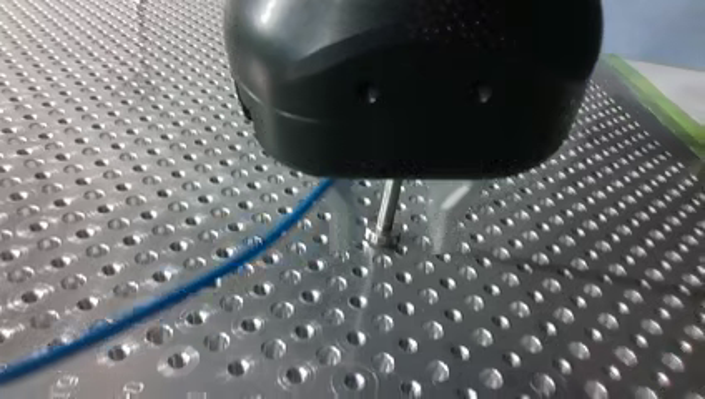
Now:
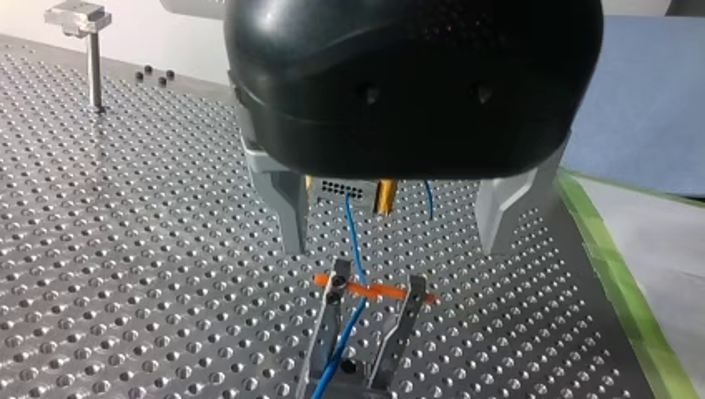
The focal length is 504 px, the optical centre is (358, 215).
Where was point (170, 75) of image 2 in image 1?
out of view
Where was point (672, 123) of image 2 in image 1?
out of view
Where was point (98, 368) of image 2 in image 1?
[173, 136]
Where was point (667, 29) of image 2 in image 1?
out of view
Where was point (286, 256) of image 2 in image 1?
hidden
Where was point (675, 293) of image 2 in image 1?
out of view
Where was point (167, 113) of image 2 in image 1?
out of view
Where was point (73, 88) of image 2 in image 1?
out of view
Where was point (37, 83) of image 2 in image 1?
out of view
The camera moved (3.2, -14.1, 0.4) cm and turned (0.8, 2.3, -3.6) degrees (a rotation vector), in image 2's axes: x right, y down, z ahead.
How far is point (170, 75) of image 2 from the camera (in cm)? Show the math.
In image 1: out of view, so can't triangulate
Estimated depth ≈ 68.5 cm
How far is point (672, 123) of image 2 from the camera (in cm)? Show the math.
In image 1: out of view, so can't triangulate
Estimated depth ≈ 80.7 cm
